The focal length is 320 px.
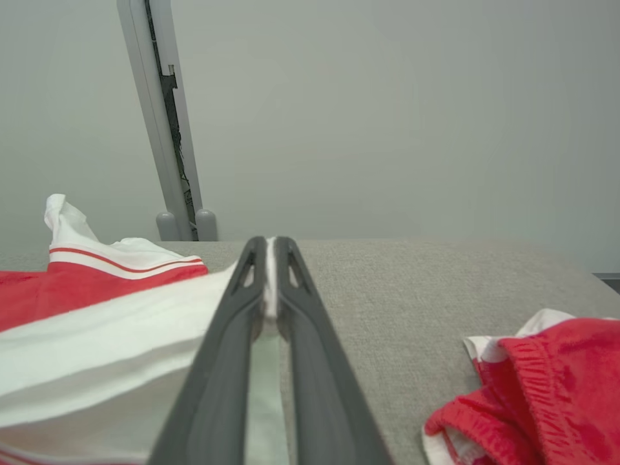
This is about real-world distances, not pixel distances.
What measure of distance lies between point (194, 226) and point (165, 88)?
0.862ft

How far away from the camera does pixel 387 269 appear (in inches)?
11.83

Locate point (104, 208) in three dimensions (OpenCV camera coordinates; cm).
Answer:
(-39.5, -4.7, 56.4)

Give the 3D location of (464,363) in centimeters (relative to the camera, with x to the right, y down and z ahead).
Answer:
(10.0, 8.5, 21.6)

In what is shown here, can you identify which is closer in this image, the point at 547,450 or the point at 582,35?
the point at 547,450

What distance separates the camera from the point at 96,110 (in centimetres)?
47.8

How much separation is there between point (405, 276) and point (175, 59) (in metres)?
0.462

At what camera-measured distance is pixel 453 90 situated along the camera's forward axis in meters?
0.525

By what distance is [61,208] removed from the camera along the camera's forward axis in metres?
0.257

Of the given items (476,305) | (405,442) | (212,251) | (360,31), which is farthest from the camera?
(360,31)

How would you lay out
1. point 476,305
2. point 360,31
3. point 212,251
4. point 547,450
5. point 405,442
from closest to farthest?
1. point 547,450
2. point 405,442
3. point 476,305
4. point 212,251
5. point 360,31

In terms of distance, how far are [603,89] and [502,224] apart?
26.7cm

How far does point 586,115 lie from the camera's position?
0.556m

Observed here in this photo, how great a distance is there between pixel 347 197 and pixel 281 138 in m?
0.168

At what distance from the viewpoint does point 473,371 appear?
8.28 inches

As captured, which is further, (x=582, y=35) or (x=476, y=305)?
(x=582, y=35)

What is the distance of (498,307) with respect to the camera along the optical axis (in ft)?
0.879

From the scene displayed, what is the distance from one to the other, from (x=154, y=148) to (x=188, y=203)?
0.417 feet

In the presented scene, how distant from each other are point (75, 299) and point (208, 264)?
0.400 ft

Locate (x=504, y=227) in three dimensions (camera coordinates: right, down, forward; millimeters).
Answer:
(384, -10, 668)

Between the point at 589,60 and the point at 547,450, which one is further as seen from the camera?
the point at 589,60

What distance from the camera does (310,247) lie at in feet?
1.103

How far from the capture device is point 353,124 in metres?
0.543
